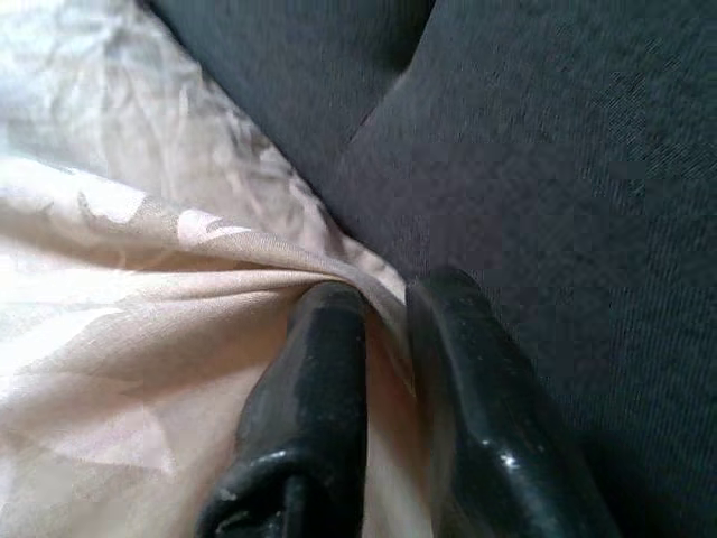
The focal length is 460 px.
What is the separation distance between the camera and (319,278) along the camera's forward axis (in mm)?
99

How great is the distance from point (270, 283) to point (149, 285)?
0.104 ft

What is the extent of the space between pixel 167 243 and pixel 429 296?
0.218ft

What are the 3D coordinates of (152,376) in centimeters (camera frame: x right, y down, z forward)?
(-4.2, 2.3, 9.3)

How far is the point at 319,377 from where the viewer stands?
0.061 meters

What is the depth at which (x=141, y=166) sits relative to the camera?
8.56 inches

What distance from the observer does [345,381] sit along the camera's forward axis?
0.199 ft

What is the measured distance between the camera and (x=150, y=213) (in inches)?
4.56

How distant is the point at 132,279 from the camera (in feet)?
0.362

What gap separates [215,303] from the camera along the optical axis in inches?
3.81

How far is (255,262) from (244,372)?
24mm

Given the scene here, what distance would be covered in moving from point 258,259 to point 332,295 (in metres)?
0.022

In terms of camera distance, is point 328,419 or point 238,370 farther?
point 238,370

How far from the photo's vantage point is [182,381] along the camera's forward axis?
94mm

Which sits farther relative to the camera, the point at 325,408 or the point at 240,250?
the point at 240,250

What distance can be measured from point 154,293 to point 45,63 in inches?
9.12

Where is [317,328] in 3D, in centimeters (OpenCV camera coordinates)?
(-0.6, 1.0, 7.2)

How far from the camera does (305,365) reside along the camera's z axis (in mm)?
63

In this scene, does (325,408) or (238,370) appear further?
(238,370)

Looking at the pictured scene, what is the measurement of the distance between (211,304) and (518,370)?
6.5 centimetres

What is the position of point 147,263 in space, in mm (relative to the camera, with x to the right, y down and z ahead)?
(-53, -1, 113)
